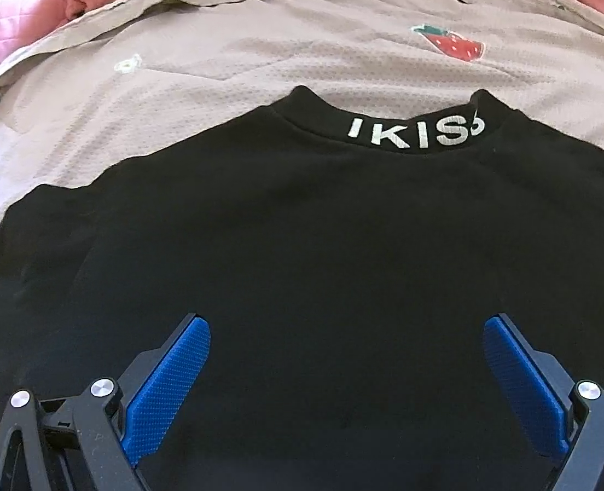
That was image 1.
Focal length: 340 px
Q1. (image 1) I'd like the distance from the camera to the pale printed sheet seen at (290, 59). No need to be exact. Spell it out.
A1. Two hundred thirty-nine millimetres.

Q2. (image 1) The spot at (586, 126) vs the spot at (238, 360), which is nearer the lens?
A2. The spot at (238, 360).

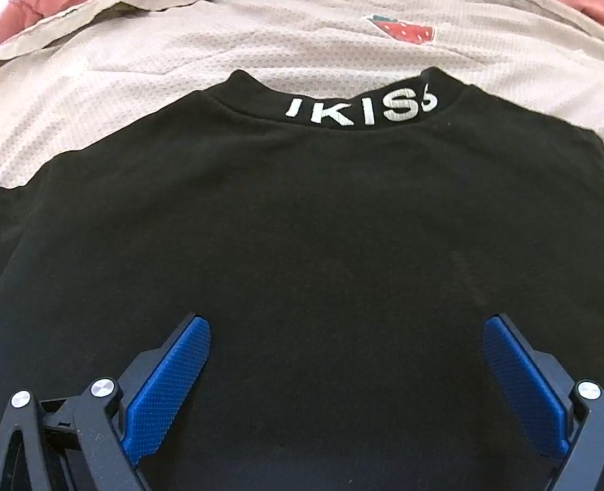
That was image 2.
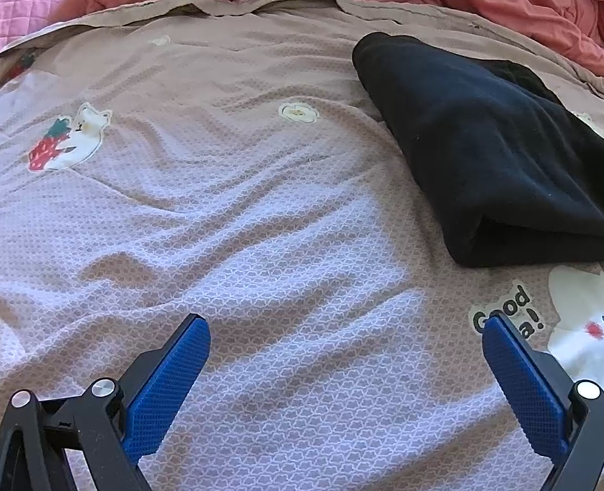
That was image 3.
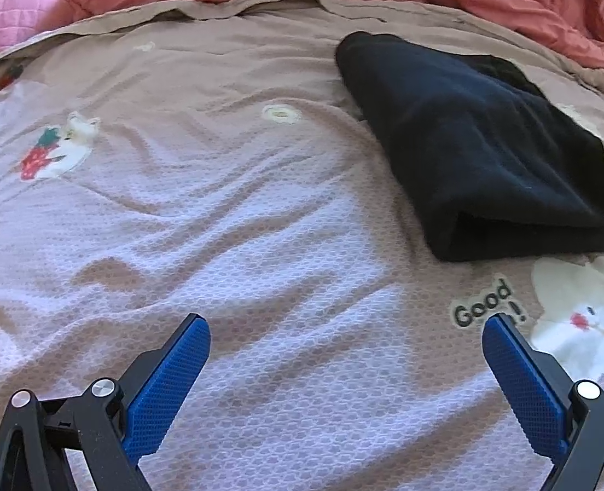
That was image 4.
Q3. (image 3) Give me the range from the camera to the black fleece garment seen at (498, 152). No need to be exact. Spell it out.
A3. One hundred fifty-four millimetres.

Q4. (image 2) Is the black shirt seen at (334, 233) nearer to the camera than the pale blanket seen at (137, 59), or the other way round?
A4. The black shirt.

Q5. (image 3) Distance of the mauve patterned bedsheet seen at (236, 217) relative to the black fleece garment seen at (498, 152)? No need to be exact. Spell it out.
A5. One hundred fifty millimetres.

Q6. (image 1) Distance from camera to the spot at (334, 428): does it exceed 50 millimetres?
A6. Yes.

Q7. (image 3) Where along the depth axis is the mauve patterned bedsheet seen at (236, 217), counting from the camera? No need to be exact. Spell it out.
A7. One hundred eighty-six millimetres.

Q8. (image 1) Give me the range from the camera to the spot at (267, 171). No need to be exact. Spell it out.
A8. One hundred eighty millimetres.

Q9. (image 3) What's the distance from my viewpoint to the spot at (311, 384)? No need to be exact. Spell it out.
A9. One hundred twenty-nine millimetres.

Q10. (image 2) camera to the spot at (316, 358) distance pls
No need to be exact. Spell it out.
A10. One hundred seven millimetres.

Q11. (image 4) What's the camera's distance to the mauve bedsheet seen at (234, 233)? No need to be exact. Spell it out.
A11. One hundred eighty-two millimetres.

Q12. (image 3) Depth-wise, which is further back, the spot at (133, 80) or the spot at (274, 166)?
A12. The spot at (133, 80).

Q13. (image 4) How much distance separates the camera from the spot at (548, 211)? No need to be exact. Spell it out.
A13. One hundred fifty-nine millimetres.

